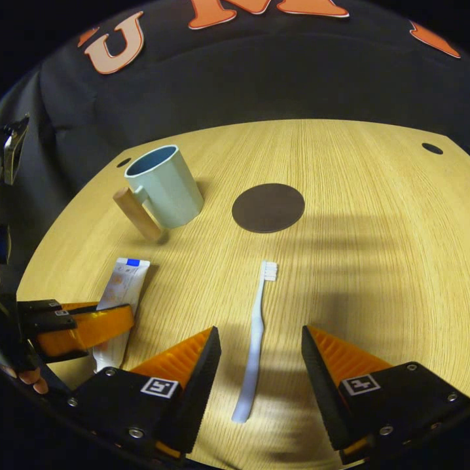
In terms of depth, which comes first from the camera: the dark round coaster at (268, 209) or the cup? Answer: cup
For the dark round coaster at (268, 209), is its width over 1.9 inches? Answer yes or no. Answer: yes
